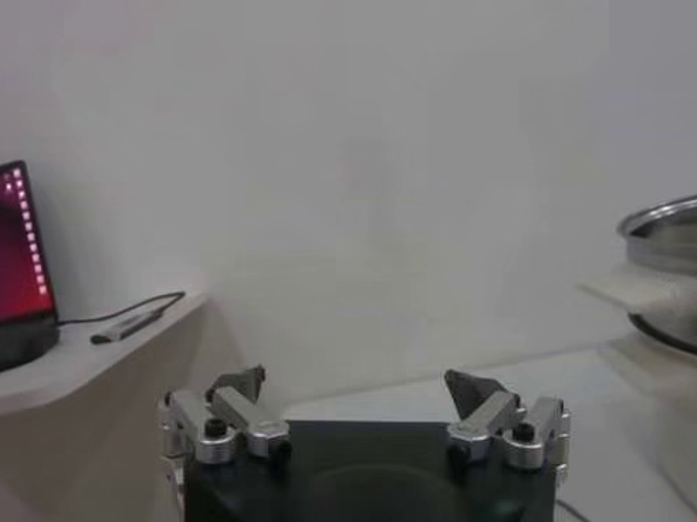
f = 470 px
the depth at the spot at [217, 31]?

Approx. 651mm

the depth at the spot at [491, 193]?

Approx. 658mm

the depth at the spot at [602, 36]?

Approx. 610mm

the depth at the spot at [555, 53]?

Approx. 618mm

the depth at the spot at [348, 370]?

Approx. 725mm

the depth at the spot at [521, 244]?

Approx. 668mm

